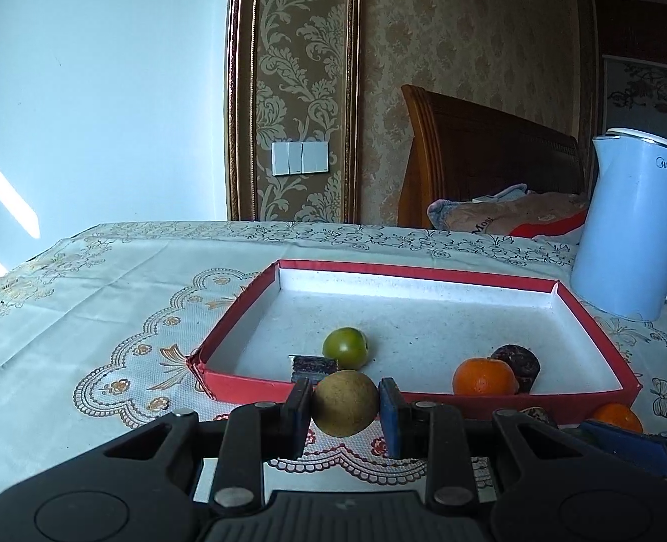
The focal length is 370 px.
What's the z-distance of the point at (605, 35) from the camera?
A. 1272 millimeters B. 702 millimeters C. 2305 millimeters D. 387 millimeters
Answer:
C
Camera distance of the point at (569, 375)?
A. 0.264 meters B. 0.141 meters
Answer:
A
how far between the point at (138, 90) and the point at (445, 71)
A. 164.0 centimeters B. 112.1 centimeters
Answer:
B
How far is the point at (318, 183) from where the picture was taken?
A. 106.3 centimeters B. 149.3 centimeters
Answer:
A
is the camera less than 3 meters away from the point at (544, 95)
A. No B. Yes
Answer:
B
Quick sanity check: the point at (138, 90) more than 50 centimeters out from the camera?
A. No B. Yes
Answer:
B
